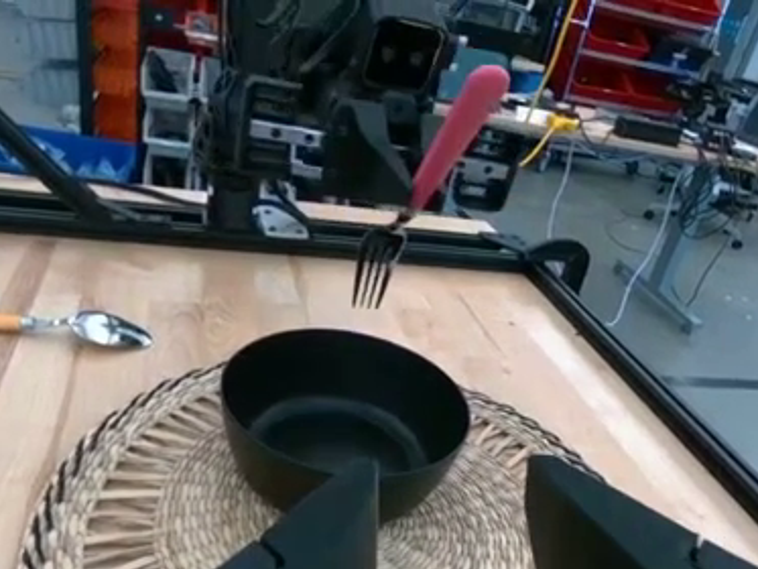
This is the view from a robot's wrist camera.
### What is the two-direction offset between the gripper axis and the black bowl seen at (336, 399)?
The sideways and vertical offset from the gripper's axis to the black bowl seen at (336, 399) is 5.0 centimeters to the left and 14.0 centimeters down.

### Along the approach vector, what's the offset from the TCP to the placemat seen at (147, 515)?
23.0 centimeters forward.

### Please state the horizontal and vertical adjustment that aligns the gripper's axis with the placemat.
I'd say 15.1 centimeters to the left and 15.7 centimeters down.

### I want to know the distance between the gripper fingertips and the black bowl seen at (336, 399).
Estimated at 39.0 centimeters.

